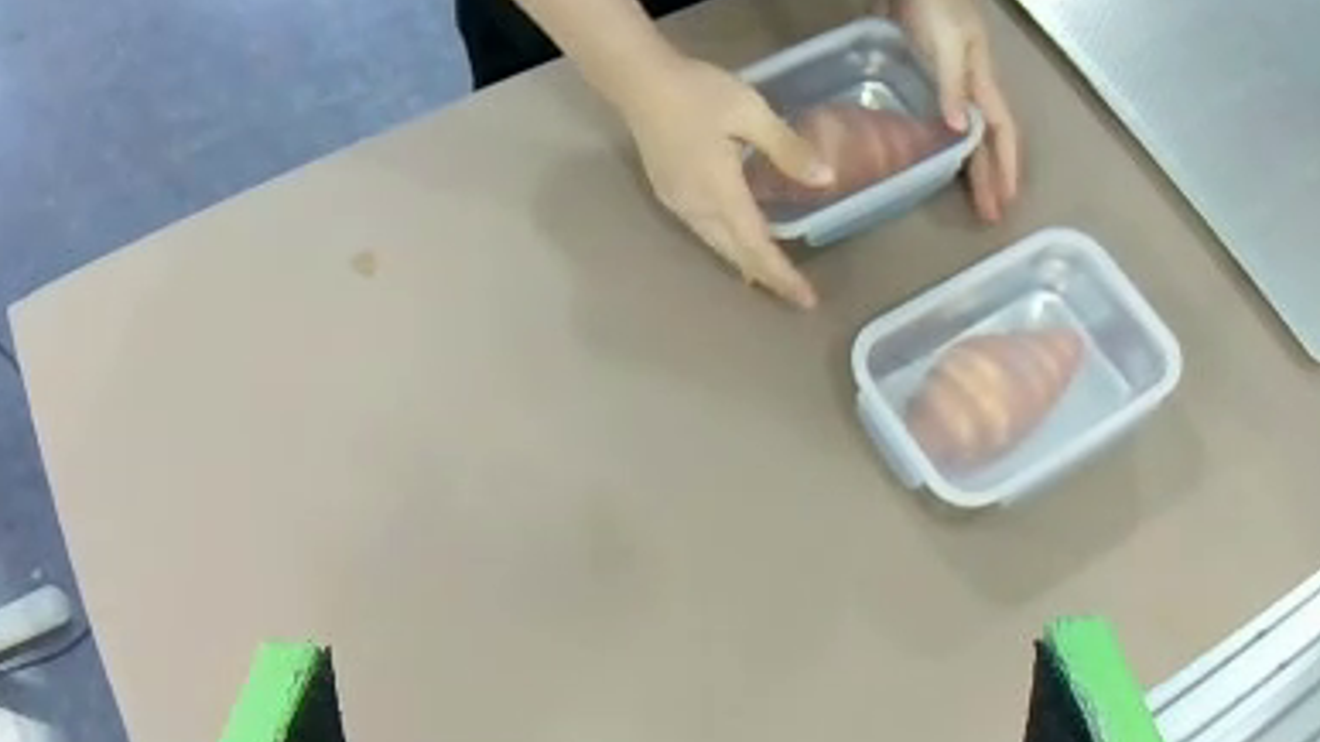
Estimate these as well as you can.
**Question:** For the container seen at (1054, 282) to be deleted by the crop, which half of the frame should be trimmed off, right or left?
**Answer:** right

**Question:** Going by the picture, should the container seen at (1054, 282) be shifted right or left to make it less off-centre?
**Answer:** left

